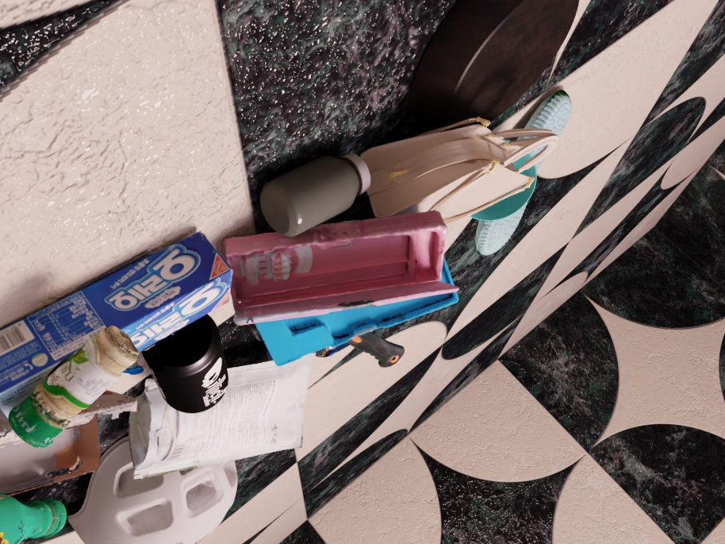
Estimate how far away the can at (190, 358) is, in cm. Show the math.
Endpoints: (173, 333), (211, 407)
Physical span ≈ 9.2 cm
Span in pixels = √((211 - 173)² + (407 - 333)²) = 83 px
Focal length ≈ 730 px
Depth = focal length × physical span / span in pixels = 730 × 9.2 / 83 = 80.9 cm
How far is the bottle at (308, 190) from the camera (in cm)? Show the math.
Endpoints: (264, 218), (368, 168)
Physical span ≈ 11.6 cm
Span in pixels = √((368 - 264)² + (218 - 168)²) = 115 px
Depth = focal length × physical span / span in pixels = 730 × 11.6 / 115 = 73.6 cm
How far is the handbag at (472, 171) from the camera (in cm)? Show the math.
Endpoints: (367, 195), (558, 139)
Physical span ≈ 22.7 cm
Span in pixels = √((558 - 367)² + (195 - 139)²) = 199 px
Depth = focal length × physical span / span in pixels = 730 × 22.7 / 199 = 83.3 cm
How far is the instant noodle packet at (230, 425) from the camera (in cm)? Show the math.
Endpoints: (128, 431), (303, 404)
Physical span ≈ 23.4 cm
Span in pixels = √((303 - 128)² + (431 - 404)²) = 177 px
Depth = focal length × physical span / span in pixels = 730 × 23.4 / 177 = 96.5 cm
